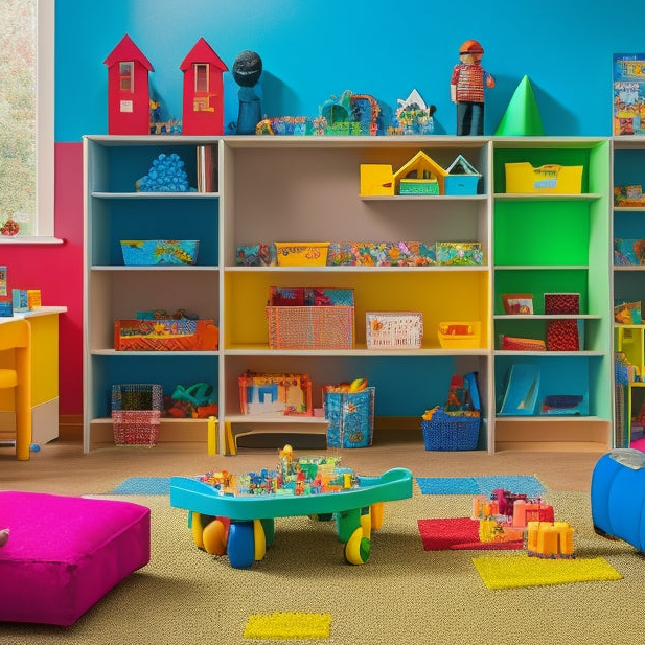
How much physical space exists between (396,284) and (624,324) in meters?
1.34

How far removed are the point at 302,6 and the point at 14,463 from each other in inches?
122

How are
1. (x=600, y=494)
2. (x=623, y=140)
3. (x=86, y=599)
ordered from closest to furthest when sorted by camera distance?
(x=86, y=599) < (x=600, y=494) < (x=623, y=140)

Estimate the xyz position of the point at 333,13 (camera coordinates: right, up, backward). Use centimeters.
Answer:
(7, 185, -590)

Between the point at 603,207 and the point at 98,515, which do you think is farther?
the point at 603,207

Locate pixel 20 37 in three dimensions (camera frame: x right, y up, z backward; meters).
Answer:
(-1.84, 1.74, -6.03)

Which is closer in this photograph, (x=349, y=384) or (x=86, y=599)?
(x=86, y=599)

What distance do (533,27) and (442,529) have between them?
11.1ft

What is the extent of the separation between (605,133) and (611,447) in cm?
186

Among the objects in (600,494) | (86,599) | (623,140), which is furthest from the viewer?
(623,140)

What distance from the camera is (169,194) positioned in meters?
5.55

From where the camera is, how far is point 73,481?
4754 millimetres

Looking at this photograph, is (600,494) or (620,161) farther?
(620,161)

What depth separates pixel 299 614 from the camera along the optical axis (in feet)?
9.32

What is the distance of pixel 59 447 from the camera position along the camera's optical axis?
5.72m

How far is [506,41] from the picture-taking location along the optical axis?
5869 millimetres

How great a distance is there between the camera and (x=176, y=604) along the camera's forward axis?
2.94m

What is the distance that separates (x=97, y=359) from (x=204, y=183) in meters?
1.18

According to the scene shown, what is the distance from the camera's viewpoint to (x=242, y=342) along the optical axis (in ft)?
19.8

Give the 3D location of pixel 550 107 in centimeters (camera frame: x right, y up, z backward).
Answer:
(136, 128, -588)

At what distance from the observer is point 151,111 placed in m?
5.83

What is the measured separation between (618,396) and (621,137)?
1.46m

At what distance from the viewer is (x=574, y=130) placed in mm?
5878
